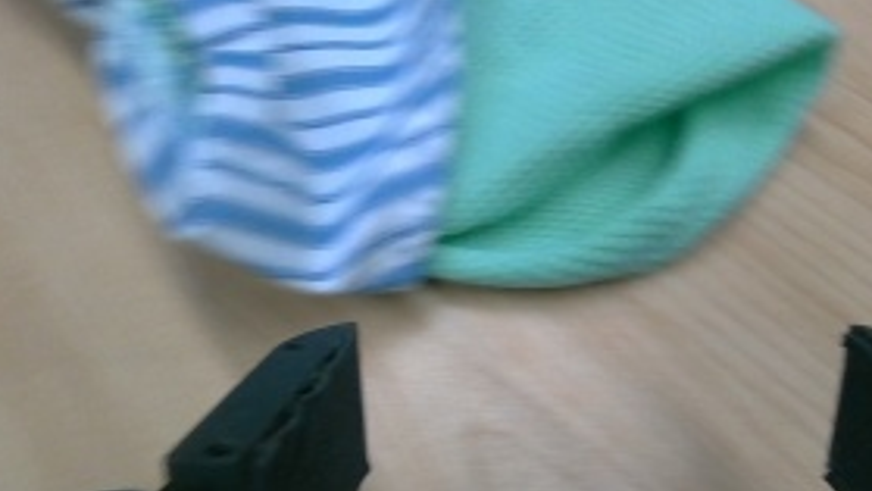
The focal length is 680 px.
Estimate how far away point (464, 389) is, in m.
0.128
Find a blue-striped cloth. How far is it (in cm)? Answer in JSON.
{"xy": [279, 54], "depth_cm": 13.5}
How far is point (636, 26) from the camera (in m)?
0.150
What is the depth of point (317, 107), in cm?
13.3
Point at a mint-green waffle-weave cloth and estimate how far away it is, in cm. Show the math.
Pixel: (648, 60)
Edges: (465, 104), (792, 134)
Size in pixels = sqrt((792 - 465)**2 + (134 - 104)**2) = 328 px
Real size ~ 7.4 cm
Depth = focal length * real size / size in pixels = 680 * 7.4 / 328 = 15.3 cm
